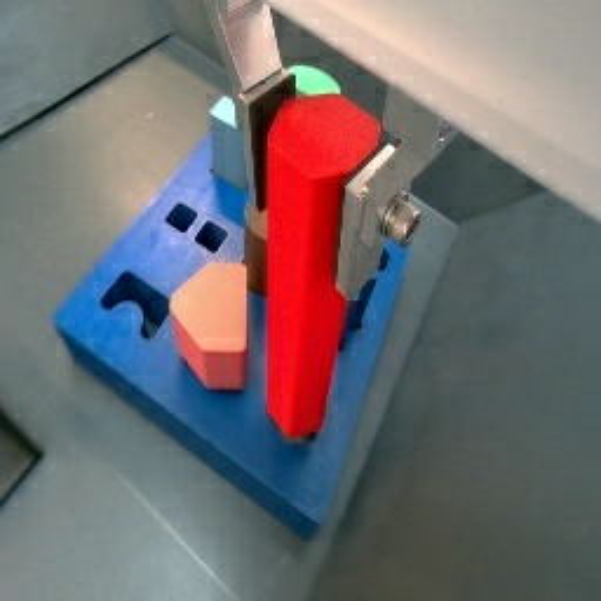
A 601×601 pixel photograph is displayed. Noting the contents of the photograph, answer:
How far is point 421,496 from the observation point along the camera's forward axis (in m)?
0.25

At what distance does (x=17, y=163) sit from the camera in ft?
1.33

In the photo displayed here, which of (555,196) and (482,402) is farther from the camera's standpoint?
(555,196)

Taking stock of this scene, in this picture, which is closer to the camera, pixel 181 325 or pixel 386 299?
pixel 181 325

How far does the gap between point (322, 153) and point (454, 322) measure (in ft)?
0.89

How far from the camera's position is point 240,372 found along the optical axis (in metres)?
0.24

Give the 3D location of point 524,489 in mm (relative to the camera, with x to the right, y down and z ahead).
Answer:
(136, 84, 214)

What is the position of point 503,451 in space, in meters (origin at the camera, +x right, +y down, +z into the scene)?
(0.136, 0.074, 0.236)

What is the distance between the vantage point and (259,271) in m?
0.29

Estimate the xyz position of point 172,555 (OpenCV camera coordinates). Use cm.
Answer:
(-8.7, 13.7, 26.0)

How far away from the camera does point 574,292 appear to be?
278mm

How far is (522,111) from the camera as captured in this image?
63mm

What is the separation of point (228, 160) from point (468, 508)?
285 mm

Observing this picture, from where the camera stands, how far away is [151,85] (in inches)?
19.54

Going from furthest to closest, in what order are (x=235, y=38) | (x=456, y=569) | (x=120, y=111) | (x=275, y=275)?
(x=120, y=111), (x=456, y=569), (x=275, y=275), (x=235, y=38)

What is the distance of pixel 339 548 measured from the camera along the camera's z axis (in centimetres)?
26.5

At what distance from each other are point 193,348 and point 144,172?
25.7 centimetres

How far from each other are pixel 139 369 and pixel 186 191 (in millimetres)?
143

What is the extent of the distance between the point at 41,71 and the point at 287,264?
46.7cm

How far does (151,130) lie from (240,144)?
0.627 feet

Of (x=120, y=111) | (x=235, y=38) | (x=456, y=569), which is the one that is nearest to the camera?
(x=235, y=38)

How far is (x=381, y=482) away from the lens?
27.9 cm

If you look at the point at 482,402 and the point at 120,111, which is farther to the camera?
the point at 120,111
